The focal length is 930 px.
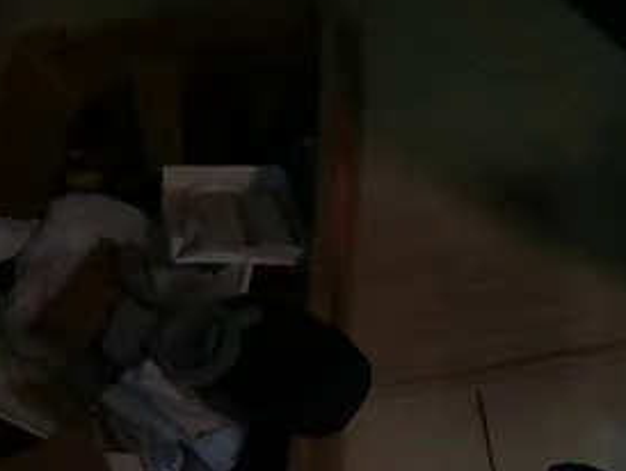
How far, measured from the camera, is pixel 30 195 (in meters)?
0.866

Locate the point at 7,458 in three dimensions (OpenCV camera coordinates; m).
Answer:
(-0.223, 0.162, 0.657)

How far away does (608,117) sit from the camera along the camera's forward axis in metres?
0.900

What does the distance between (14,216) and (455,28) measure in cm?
48.1

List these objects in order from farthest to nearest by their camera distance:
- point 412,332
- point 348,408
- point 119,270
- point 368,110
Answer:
point 368,110, point 412,332, point 119,270, point 348,408

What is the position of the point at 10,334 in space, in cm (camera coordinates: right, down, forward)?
(-22.6, 7.4, 68.3)

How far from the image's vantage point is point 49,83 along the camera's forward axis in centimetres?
90.8

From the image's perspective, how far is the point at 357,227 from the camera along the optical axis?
0.897 metres

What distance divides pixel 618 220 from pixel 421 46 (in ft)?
0.920

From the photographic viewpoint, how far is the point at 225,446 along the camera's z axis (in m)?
0.615

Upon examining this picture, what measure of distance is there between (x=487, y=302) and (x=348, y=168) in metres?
0.172

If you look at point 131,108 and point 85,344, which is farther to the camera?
point 131,108

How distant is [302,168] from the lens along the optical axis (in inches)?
33.08

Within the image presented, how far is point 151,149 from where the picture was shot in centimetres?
83.5

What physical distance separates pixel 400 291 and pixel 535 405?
0.162m

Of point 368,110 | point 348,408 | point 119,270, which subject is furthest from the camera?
point 368,110

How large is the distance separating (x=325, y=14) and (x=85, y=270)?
0.299 m

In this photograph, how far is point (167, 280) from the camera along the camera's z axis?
681 millimetres

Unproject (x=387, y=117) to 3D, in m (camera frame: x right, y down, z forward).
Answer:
(0.072, -0.115, 0.955)

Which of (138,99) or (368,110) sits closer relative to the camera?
(138,99)

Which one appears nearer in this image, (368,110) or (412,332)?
(412,332)

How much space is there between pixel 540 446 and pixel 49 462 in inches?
15.13

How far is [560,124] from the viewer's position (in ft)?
2.976
